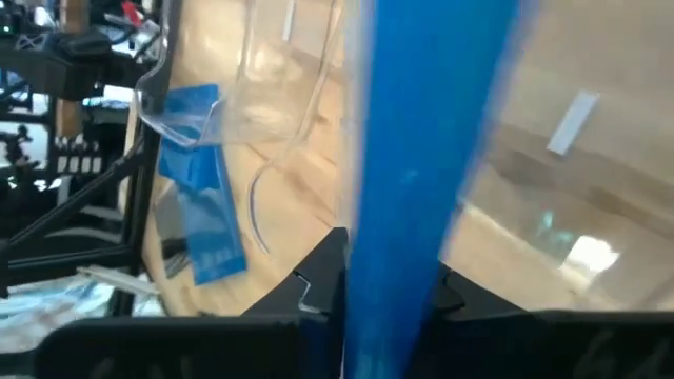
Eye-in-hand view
The off-center distance of the blue case at pixel <193, 166> from the gripper centerline is 8.4 inches left.
Measured along the approach axis, the fingertips are short of the blue case at pixel <193, 166> by 14.3 inches.
